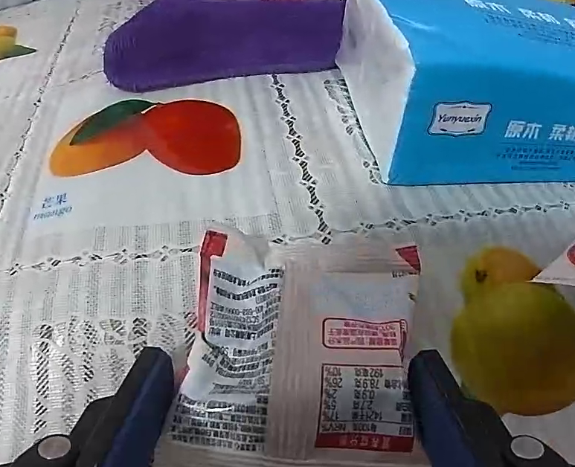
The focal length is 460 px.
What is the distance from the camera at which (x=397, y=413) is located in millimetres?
105

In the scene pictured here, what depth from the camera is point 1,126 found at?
0.190 meters

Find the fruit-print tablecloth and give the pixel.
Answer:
(1,245)

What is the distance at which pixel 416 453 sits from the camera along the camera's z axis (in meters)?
0.101

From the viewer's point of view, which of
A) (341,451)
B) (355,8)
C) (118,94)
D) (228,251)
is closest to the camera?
(341,451)

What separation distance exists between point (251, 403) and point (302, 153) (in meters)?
0.107

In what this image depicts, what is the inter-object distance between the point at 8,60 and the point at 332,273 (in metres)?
0.249

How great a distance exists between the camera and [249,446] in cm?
10.3

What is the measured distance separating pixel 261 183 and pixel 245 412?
0.296 ft

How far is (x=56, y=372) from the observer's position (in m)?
0.118

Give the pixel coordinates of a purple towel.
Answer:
(225,37)

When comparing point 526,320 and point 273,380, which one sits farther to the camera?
point 526,320

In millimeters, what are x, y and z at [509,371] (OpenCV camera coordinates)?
(68, 42, 124)

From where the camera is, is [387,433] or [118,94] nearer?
[387,433]

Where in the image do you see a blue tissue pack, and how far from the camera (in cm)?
(507, 82), 14.1 cm

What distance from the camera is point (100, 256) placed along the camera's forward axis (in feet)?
0.475

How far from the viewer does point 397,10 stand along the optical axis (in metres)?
0.152

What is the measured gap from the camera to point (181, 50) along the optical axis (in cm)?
20.0

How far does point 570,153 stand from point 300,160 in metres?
0.117

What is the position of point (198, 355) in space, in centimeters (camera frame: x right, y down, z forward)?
(-2.2, 3.1, 11.2)
